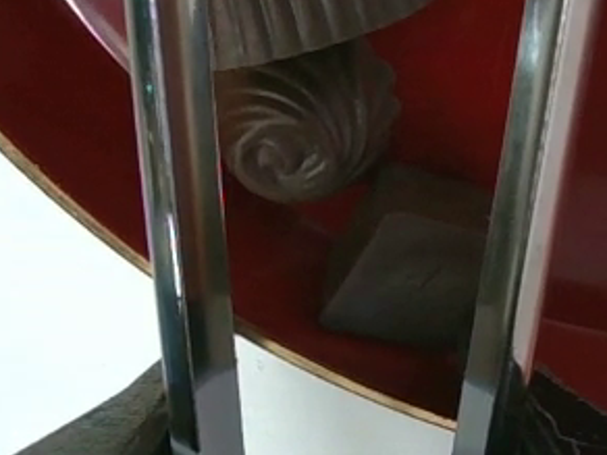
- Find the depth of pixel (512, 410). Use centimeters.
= 10
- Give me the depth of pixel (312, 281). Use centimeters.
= 15
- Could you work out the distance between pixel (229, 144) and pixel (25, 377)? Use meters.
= 0.09
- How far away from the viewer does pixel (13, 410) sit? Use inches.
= 8
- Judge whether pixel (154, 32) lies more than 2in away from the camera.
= Yep
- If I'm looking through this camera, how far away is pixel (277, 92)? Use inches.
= 5
